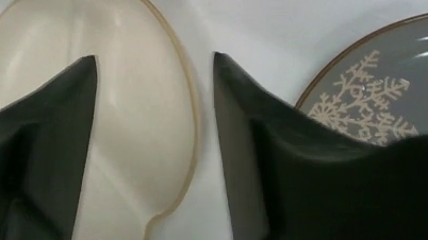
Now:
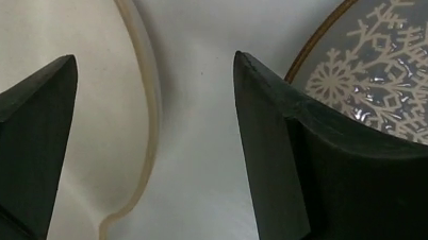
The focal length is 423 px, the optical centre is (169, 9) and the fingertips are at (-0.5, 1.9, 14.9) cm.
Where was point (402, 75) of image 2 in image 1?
[371, 115]
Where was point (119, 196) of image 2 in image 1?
[164, 202]
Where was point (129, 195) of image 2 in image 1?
[171, 202]
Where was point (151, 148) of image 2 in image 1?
[191, 170]
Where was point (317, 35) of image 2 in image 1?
[313, 83]
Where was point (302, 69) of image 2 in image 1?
[303, 106]
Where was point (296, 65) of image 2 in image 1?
[299, 103]
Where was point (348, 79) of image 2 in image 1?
[335, 116]
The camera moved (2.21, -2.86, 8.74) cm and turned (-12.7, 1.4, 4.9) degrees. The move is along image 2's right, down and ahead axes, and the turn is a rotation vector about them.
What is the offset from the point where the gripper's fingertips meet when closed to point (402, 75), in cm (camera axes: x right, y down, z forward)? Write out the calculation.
In image 1: (371, 115)
Lens distortion: small
With the camera's turn undone = (371, 115) rotated by (12.7, -1.4, -4.9) degrees = (358, 2)
Disparity in y = 2 - 75 = -73 px
Pixels from centre = 2 - 9 = -7 px
Depth = (focal length * move down - pixels from centre * move ahead) / disparity = (423 * (-2.86) - (-7) * 8.74) / (-73) = (-1209.78 - (-61.18)) / (-73) = -1148.6 / (-73) = 15.7 cm
Right of the camera = (x - centre x) * depth / focal length = (402 - 169) * 15.7 / 423 = 8.6 cm
Down from the camera = (y - centre y) * depth / focal length = (75 - 9) * 15.7 / 423 = 2.4 cm
From the fingertips = (right, down, depth) - fingertips = (8.6, 2.4, 15.7) - (-0.5, 1.9, 14.9) = (9.1, 0.5, 0.8) cm
If I closed now, would that point be between the fingertips? no
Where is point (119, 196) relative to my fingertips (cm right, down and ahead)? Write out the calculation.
In image 1: (164, 202)
Lens distortion: small
With the camera's turn undone = (164, 202) rotated by (12.7, -1.4, -4.9) degrees = (166, 98)
Disparity in y = 98 - 196 = -98 px
Pixels from centre = 98 - 9 = 89 px
Depth = (focal length * move down - pixels from centre * move ahead) / disparity = (423 * (-2.86) - 89 * 8.74) / (-98) = (-1209.78 - 777.86) / (-98) = -1987.64 / (-98) = 20.3 cm
Right of the camera = (x - centre x) * depth / focal length = (119 - 169) * 20.3 / 423 = -2.4 cm
Down from the camera = (y - centre y) * depth / focal length = (196 - 9) * 20.3 / 423 = 9.0 cm
From the fingertips = (right, down, depth) - fingertips = (-2.4, 9.0, 20.3) - (-0.5, 1.9, 14.9) = (-1.9, 7.1, 5.4) cm
If I closed now, would that point be between the fingertips? no
